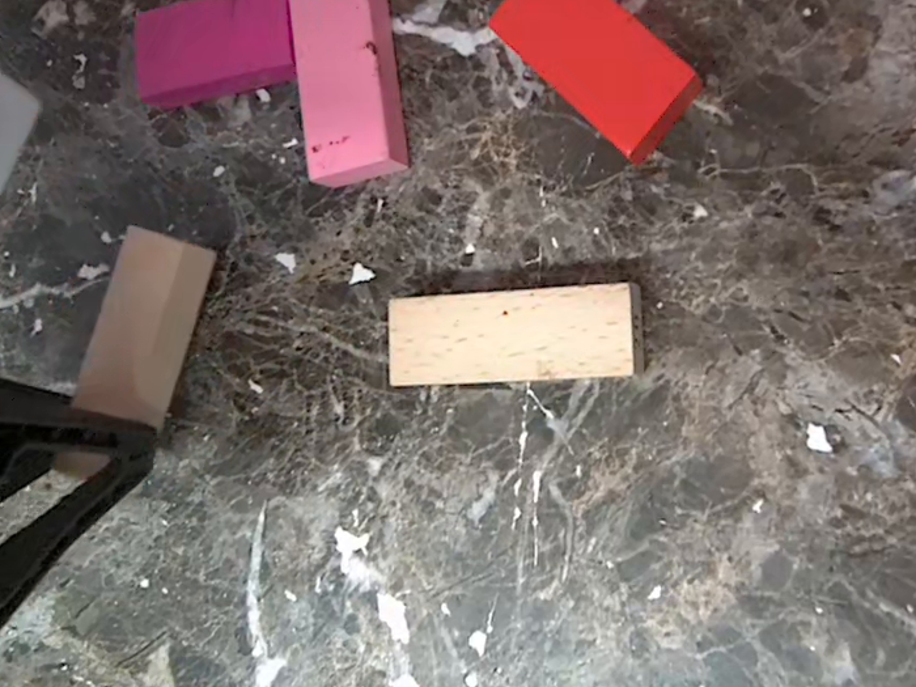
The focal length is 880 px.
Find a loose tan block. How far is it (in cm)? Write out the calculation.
Location: (514, 333)
Edges: (388, 341), (637, 329)
Apparent size = sqrt((637 - 388)^2 + (341 - 329)^2) = 249 px
Actual size: about 7.6 cm
Distance = focal length * actual size / apparent size = 880 * 7.6 / 249 = 26.9 cm
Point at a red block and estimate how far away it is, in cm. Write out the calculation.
Location: (593, 51)
Edges: (560, 95), (631, 14)
Apparent size = sqrt((631 - 560)^2 + (95 - 14)^2) = 108 px
Actual size: about 3.0 cm
Distance = focal length * actual size / apparent size = 880 * 3.0 / 108 = 24.4 cm
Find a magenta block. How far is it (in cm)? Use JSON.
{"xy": [213, 38], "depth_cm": 29.3}
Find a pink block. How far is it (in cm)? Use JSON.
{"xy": [351, 71], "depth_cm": 27.8}
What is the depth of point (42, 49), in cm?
33.1
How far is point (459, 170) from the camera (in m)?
0.281
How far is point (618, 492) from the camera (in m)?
0.257
